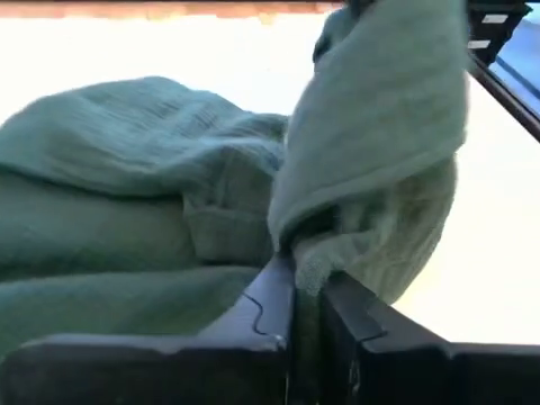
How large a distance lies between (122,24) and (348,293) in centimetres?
47.1

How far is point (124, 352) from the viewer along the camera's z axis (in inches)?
1.35

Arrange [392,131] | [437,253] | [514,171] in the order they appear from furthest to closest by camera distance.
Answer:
[514,171], [437,253], [392,131]

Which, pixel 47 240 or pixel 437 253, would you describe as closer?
pixel 47 240

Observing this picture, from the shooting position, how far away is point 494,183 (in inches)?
13.34

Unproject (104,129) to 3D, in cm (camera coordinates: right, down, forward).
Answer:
(-11.0, -4.8, 23.8)

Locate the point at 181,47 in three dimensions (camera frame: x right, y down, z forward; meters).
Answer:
(-0.103, -0.179, 0.419)

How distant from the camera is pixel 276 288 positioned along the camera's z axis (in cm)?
7.8

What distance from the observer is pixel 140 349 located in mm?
35

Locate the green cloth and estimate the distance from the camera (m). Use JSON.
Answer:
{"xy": [342, 226], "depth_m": 0.096}

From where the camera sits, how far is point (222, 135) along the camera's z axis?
0.24 metres

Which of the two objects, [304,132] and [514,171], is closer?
[304,132]

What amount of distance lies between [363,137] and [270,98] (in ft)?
0.99

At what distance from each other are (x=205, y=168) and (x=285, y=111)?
0.17 m

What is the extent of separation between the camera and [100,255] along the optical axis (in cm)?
20.1

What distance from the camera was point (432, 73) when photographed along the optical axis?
0.09m

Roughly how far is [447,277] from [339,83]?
0.724 ft

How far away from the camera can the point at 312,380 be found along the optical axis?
8.3 centimetres
